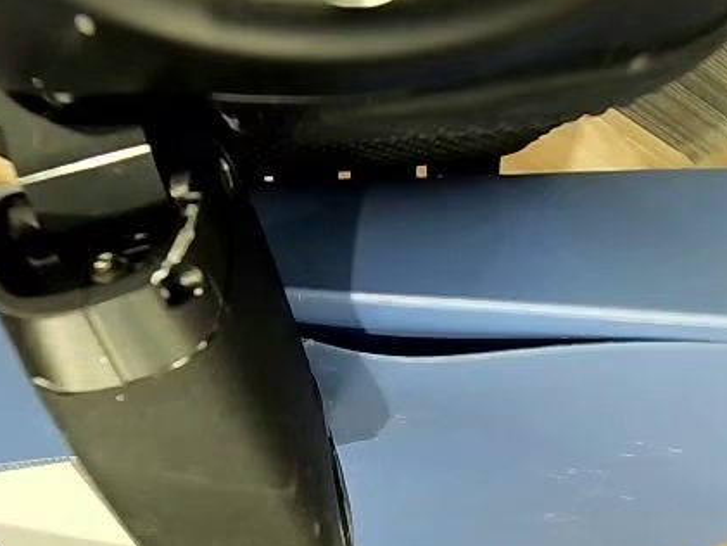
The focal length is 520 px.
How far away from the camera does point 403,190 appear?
0.343ft

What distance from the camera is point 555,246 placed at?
0.306 feet

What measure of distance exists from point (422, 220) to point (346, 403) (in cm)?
3.7

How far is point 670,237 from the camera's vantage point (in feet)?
0.31

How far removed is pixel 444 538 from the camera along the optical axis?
0.457ft

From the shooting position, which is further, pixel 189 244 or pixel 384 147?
pixel 384 147

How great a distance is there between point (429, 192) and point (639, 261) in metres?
0.04

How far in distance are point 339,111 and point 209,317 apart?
1.04 inches

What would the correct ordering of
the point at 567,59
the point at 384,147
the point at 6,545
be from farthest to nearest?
the point at 6,545, the point at 384,147, the point at 567,59

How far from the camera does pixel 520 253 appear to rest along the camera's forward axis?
0.09 metres

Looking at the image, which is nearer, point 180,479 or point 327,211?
point 180,479

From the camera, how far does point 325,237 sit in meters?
0.10

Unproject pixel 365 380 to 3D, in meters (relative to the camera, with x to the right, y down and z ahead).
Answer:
(0.000, 0.020, 0.094)

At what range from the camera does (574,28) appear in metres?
0.05

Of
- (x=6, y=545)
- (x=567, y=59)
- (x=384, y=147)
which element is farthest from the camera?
(x=6, y=545)

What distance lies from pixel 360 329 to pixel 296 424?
0.03 metres

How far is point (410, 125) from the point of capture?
64 millimetres

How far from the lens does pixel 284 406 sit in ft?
0.21

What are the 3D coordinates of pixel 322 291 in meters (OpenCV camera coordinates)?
(-0.007, 0.003, 0.085)

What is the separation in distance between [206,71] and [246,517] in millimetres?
54

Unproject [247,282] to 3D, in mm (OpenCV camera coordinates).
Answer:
(-14, 1, 62)

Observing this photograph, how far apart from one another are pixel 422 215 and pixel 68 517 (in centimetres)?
12.9

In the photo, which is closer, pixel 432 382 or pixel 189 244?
pixel 189 244
